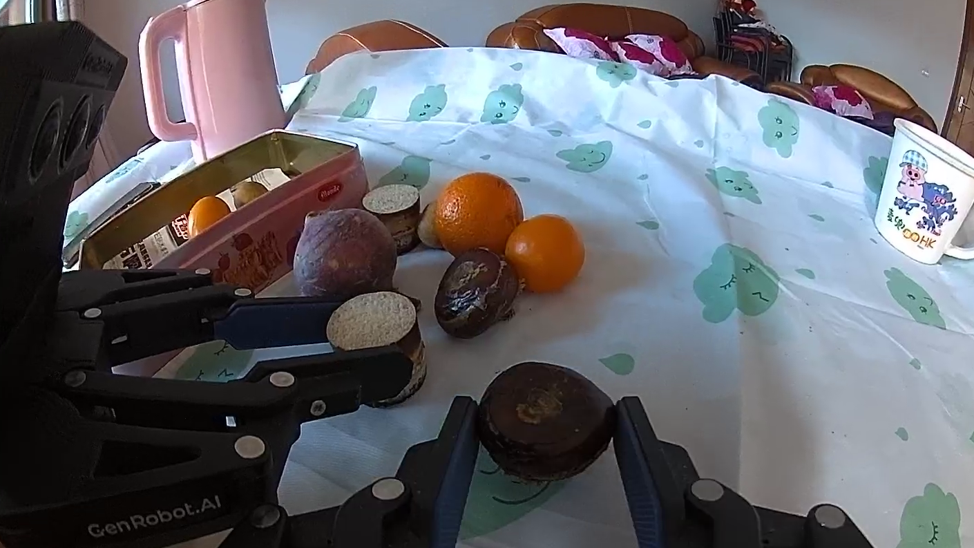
If they were exactly equal in size, which would fill less of the frame: the wrinkled dark fruit located at (478, 289) or the round brown speckled fruit located at (543, 420)?
The wrinkled dark fruit
If the only one of the round brown speckled fruit located at (543, 420) and the wrinkled dark fruit located at (478, 289) left unmoved is the one nearest the lens, is the round brown speckled fruit located at (543, 420) left unmoved?
Yes
